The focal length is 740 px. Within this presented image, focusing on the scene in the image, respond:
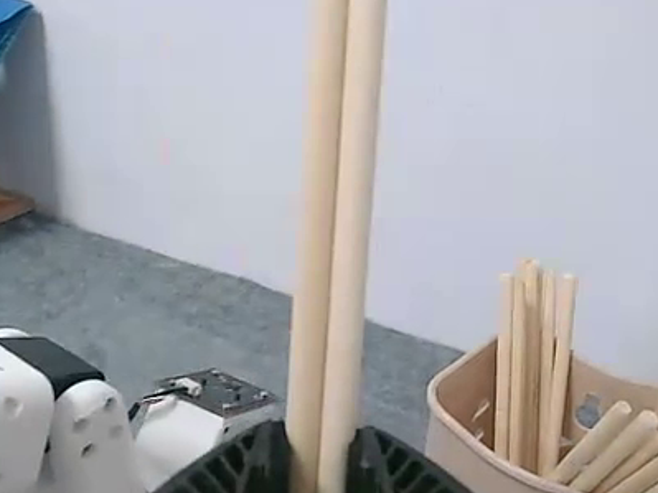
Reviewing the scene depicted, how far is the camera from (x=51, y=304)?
1.896ft

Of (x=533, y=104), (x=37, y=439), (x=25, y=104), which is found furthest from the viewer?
(x=25, y=104)

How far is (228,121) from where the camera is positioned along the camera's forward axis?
58.7cm

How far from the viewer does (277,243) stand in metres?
0.609

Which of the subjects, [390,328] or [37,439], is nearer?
[37,439]

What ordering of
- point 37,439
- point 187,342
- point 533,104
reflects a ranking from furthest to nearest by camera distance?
point 187,342 > point 533,104 > point 37,439

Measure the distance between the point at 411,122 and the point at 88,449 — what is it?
348 millimetres

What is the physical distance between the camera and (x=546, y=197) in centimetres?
49.0

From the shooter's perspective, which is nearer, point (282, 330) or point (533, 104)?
point (533, 104)

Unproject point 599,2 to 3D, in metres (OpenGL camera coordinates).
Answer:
(0.156, 0.140, -0.432)

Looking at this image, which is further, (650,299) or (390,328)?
(390,328)

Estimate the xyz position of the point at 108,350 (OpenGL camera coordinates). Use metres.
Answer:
(-0.155, -0.074, -0.531)

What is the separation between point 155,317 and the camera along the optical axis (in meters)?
0.571

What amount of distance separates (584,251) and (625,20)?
0.481ft

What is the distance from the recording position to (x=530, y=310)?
27.7 cm

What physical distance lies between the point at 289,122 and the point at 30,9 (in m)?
0.223

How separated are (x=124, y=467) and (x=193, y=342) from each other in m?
0.309

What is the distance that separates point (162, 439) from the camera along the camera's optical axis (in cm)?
29.3

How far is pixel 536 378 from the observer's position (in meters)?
0.277

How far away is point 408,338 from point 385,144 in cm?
14.9

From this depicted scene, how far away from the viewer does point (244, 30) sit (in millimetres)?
548

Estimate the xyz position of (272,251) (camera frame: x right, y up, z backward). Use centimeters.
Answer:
(-4.6, -0.4, -61.6)

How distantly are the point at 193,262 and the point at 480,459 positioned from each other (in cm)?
44.8
